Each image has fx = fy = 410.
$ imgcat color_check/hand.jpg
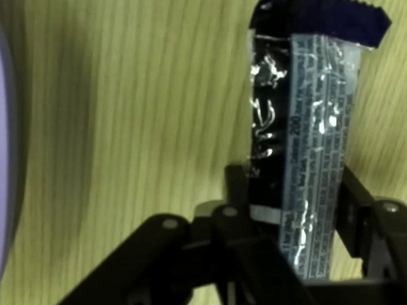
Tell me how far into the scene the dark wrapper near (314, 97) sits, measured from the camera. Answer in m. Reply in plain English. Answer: 0.141 m, roughly.
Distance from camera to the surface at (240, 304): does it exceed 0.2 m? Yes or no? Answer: no
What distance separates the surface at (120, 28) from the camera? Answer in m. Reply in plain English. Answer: Approximately 0.158 m.
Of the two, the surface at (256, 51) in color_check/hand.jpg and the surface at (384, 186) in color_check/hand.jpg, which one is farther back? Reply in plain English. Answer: The surface at (384, 186) in color_check/hand.jpg is more distant.
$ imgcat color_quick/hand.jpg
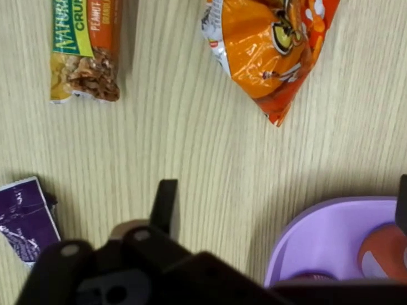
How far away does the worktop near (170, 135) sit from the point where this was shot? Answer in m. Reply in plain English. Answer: Approximately 0.299 m.
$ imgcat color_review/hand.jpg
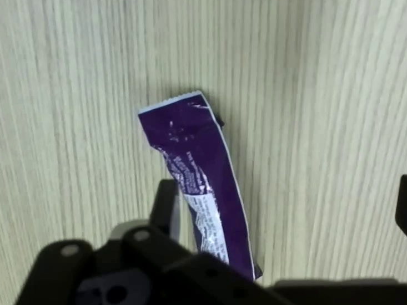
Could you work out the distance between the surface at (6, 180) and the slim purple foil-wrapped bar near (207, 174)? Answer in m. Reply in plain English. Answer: I'd say 0.136 m.
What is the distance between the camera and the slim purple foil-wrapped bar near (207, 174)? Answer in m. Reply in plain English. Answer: Approximately 0.237 m.
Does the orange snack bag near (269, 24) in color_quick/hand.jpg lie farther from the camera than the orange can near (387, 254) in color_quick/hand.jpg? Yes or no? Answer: no
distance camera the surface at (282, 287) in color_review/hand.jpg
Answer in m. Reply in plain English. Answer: 0.097 m or so.
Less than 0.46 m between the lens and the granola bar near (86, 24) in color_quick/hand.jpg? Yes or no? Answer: yes
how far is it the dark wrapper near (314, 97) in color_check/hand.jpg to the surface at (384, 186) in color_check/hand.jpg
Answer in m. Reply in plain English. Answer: It comes to 0.061 m.
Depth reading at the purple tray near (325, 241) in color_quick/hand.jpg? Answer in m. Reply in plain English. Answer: The depth is 0.325 m.
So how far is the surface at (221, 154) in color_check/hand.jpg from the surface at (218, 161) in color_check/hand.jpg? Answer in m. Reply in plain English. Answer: approx 0.003 m
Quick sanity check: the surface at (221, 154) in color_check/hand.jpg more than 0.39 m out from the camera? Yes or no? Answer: no
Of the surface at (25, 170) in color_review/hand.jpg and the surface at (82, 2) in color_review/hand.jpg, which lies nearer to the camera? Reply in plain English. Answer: The surface at (82, 2) in color_review/hand.jpg is the nearer one.
